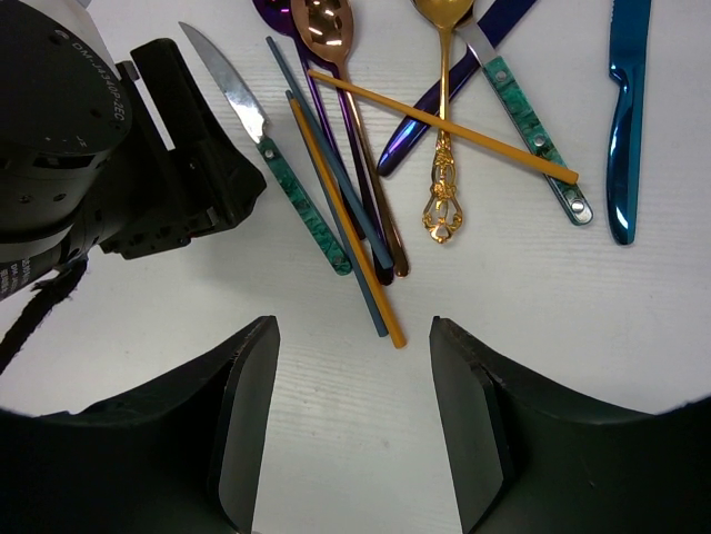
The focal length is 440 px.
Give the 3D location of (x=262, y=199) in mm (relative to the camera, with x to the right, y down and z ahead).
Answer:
(-65, -48, 320)

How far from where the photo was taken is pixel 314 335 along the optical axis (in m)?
0.31

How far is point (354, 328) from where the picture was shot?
0.997 ft

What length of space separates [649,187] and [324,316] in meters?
0.22

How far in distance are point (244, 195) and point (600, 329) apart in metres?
0.23

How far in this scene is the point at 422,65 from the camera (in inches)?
11.22

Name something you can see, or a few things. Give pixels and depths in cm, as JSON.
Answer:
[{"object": "dark blue handle", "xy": [404, 145], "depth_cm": 28.6}, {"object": "ornate gold spoon", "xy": [443, 190], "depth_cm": 27.7}]

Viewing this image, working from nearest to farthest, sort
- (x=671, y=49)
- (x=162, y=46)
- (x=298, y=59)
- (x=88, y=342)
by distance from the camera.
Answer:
(x=162, y=46), (x=671, y=49), (x=298, y=59), (x=88, y=342)

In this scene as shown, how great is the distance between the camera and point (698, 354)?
0.25m

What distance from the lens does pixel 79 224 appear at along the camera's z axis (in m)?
0.18

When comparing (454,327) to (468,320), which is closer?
(454,327)

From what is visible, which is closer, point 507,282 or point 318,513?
point 507,282

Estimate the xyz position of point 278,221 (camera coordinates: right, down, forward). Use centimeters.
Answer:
(-5.3, -3.1, 31.7)

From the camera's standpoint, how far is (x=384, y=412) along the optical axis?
0.985ft

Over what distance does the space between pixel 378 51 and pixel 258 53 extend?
90 mm

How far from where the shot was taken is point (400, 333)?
0.955ft

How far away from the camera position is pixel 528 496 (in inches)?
2.52

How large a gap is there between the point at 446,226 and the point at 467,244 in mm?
19
